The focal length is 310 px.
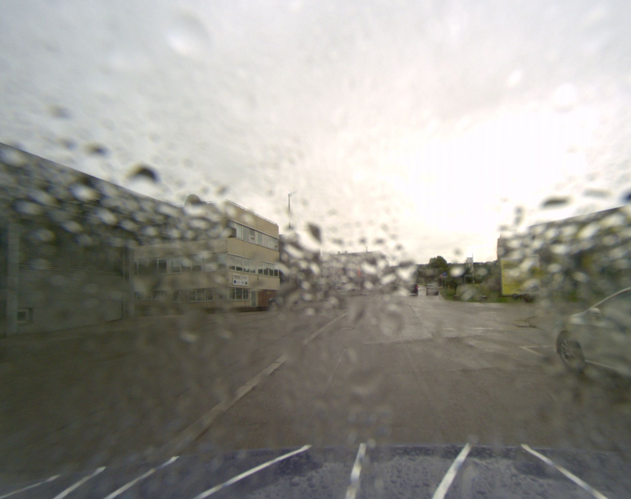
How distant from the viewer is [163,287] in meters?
32.7

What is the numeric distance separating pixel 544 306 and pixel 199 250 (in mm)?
30270

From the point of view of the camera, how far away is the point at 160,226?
17137 millimetres

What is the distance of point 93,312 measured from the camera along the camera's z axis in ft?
52.3

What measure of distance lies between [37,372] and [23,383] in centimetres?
87

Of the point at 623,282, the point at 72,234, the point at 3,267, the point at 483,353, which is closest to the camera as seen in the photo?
the point at 483,353

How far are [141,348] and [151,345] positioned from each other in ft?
1.55

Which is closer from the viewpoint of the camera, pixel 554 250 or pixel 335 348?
pixel 335 348

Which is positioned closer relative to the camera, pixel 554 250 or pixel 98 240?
pixel 98 240

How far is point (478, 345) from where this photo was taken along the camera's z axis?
837 centimetres

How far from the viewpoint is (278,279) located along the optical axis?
38.9 meters

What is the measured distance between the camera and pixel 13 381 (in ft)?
21.7

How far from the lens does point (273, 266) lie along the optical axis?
1591 inches

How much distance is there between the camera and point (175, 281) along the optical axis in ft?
110

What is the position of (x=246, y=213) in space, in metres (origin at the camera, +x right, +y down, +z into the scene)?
(-6.60, -3.44, 34.10)

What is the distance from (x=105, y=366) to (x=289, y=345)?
4041mm

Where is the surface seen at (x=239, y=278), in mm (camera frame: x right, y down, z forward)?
(-6969, 2941, 31600)

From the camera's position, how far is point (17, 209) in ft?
44.0

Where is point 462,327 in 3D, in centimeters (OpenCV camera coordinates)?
(623, 327, 1219)

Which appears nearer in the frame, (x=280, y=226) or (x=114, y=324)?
(x=114, y=324)

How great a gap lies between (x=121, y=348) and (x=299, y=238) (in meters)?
36.7

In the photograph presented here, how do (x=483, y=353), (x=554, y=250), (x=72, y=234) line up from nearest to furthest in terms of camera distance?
1. (x=483, y=353)
2. (x=72, y=234)
3. (x=554, y=250)

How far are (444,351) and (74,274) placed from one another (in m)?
15.8
